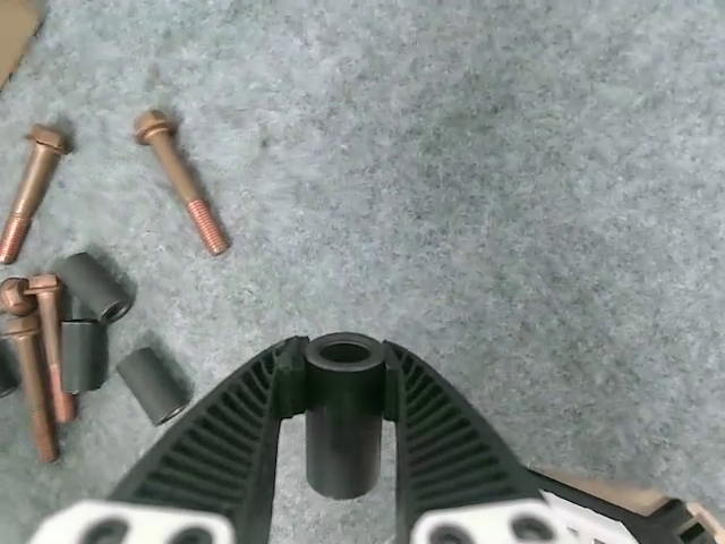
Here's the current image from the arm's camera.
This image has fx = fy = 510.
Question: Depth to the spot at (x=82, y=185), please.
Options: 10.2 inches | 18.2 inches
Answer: 10.2 inches

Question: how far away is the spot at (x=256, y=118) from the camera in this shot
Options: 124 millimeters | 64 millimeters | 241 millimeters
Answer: 241 millimeters

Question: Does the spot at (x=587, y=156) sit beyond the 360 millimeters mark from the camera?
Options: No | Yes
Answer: No

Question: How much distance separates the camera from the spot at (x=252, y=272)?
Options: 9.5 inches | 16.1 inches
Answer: 9.5 inches

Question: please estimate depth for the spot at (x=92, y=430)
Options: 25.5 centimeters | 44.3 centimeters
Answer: 25.5 centimeters

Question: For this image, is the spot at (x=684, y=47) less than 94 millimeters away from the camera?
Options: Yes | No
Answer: No

